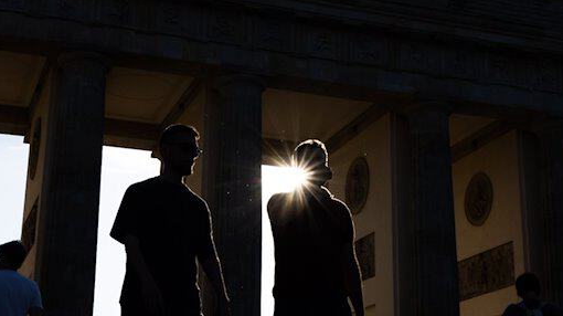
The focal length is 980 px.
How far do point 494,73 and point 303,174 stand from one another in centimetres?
2177

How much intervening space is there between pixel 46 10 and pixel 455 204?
16.2 m

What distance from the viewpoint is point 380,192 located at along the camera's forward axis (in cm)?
2825

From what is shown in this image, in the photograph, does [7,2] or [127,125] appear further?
[127,125]

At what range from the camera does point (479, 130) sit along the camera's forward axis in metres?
30.8

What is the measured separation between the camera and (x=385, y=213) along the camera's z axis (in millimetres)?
27683

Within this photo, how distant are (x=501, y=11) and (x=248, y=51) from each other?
839 centimetres

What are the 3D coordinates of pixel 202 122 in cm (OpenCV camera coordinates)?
(-211, -96, 2607)

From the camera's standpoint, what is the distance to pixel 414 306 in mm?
25001

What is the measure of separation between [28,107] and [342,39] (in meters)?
10.2

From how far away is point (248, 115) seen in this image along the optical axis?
2445 centimetres

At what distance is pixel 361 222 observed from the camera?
29922 mm

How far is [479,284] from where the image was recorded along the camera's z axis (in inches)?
1234

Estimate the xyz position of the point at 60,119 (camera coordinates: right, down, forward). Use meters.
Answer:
(-5.25, -0.90, 23.13)

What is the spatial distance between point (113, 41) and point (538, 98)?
39.7 feet

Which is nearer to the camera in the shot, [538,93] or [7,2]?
[7,2]

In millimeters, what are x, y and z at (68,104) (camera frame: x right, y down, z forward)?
(-5051, -1273, 23163)

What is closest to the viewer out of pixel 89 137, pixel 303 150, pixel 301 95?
pixel 303 150

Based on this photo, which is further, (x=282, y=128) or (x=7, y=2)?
(x=282, y=128)

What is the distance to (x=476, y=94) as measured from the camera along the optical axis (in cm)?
2705

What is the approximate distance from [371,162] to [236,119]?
6272mm

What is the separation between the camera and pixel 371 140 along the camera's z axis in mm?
29242

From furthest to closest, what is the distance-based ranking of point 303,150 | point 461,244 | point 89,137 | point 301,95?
point 461,244 → point 301,95 → point 89,137 → point 303,150
